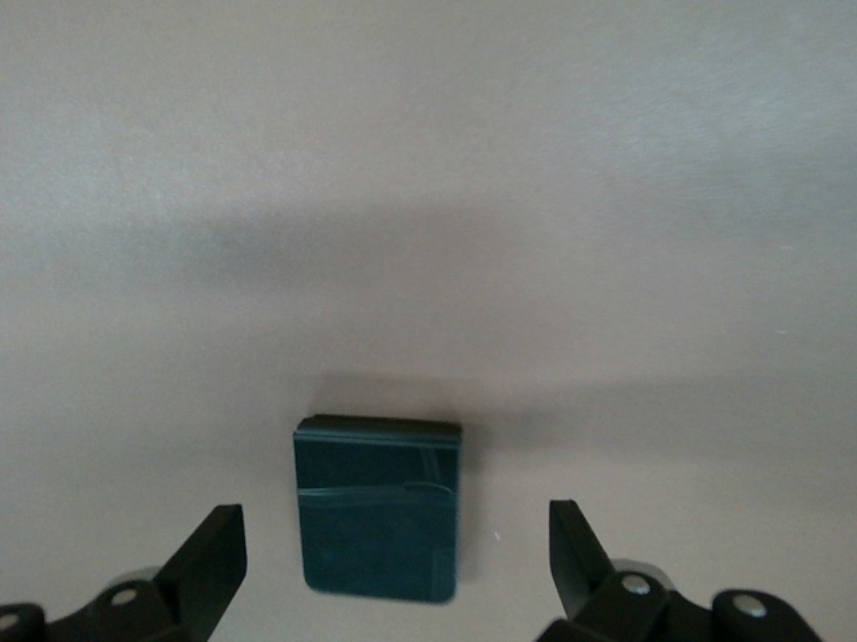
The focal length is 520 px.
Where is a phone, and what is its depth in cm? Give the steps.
Pixel: (379, 510)
Edges: (299, 505), (457, 512)
Apparent size = √((457 - 299)² + (512 - 505)²) = 158 px
Actual size ≈ 6.9 cm
Distance from the camera = focal length × actual size / apparent size = 520 × 6.9 / 158 = 22.7 cm
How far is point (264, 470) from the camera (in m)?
0.243
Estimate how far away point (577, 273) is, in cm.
20.3
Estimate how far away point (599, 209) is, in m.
0.196
